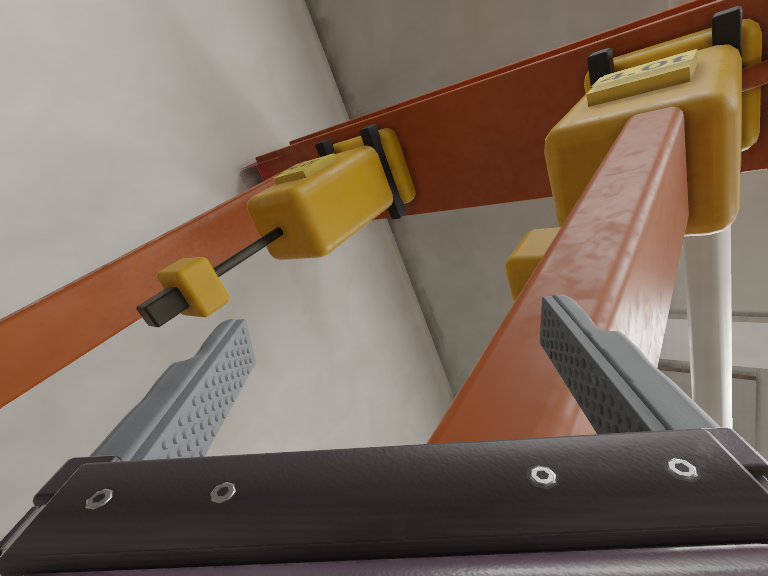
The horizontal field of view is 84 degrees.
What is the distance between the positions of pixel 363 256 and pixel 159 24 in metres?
2.009

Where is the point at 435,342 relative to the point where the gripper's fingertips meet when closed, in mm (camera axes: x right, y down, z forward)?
(525, 543, 4202)

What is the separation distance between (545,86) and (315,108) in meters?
2.073

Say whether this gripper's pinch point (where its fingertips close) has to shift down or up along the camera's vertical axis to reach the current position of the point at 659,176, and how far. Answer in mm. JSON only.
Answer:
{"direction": "up", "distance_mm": 173}

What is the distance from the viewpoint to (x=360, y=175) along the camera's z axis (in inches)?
71.84

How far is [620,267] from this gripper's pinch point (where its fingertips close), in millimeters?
361

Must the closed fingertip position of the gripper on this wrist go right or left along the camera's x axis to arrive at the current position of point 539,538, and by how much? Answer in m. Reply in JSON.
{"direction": "right", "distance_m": 0.017}

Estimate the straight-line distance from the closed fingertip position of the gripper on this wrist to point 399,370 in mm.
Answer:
3864

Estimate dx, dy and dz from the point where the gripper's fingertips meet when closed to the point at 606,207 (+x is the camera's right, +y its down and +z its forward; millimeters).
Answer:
(283, -120, 384)

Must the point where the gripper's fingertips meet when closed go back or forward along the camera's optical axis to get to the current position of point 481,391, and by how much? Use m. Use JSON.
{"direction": "forward", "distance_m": 0.179}

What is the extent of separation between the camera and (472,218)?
10.830 ft

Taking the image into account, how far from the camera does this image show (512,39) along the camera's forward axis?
8.134 ft

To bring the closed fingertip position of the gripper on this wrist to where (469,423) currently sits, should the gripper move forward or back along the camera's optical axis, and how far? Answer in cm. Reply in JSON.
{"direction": "forward", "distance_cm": 15.5}

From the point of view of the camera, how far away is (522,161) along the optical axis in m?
1.694

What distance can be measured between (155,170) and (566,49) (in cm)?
207.5

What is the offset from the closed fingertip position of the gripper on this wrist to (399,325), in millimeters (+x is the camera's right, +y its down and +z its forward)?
(140, 331, 3784)

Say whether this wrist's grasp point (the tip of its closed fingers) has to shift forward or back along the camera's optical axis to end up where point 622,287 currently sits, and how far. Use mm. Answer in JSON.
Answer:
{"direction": "forward", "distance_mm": 254}

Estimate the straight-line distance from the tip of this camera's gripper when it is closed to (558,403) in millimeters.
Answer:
201

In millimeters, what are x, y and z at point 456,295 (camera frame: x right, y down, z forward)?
(654, 68, 3841)

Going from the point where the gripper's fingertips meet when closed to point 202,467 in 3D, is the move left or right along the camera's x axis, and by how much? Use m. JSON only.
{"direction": "left", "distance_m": 0.035}
